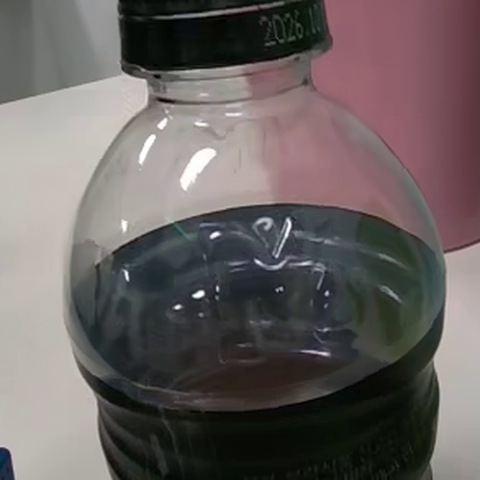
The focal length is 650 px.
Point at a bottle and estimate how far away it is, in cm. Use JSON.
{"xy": [256, 318], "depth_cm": 9.3}
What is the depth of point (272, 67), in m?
0.091
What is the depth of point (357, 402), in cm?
9.7
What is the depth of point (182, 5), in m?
0.085
